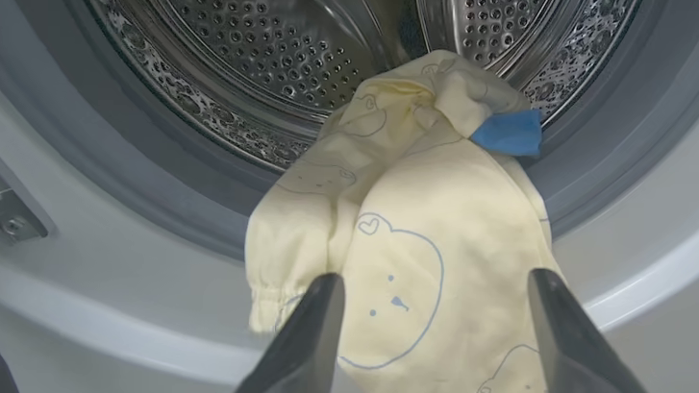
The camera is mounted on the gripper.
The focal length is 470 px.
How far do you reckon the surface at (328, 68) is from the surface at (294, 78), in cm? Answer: 4.0cm
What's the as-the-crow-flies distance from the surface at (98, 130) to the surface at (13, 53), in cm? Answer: 3.7cm
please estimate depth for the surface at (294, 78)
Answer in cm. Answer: 56.6cm
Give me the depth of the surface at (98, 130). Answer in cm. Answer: 21.0cm
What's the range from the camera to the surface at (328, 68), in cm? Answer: 55.9cm
